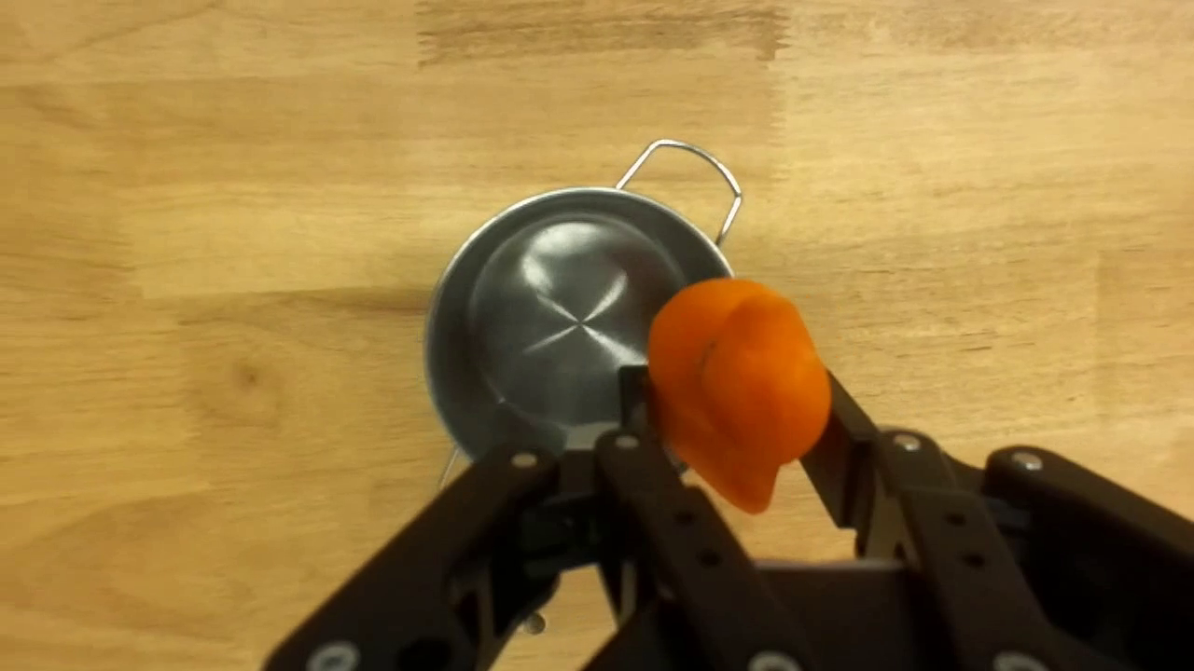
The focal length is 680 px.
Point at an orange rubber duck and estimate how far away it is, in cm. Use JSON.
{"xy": [746, 383], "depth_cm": 13.6}
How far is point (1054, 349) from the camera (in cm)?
28.3
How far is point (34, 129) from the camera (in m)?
0.243
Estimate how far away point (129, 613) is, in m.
0.276
